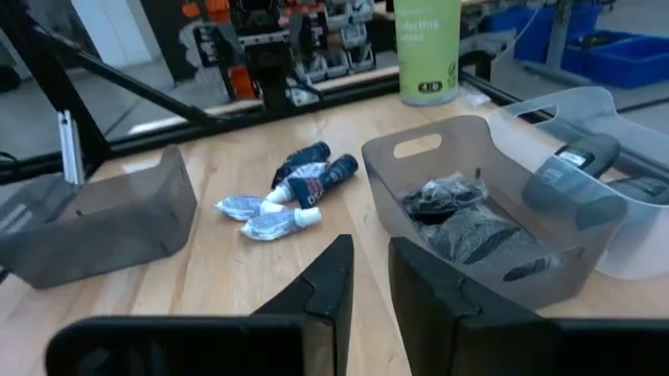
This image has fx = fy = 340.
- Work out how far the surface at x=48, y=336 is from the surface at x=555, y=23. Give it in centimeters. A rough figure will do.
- I get 326 centimeters.
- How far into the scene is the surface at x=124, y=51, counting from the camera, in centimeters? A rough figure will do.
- 386 centimeters or so.
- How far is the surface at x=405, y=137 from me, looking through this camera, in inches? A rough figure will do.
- I'd say 14 inches.
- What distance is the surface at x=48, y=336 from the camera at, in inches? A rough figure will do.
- 12 inches or so.
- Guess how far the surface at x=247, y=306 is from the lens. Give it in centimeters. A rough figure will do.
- Maybe 30 centimeters.
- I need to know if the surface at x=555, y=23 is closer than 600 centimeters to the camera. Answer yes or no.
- yes
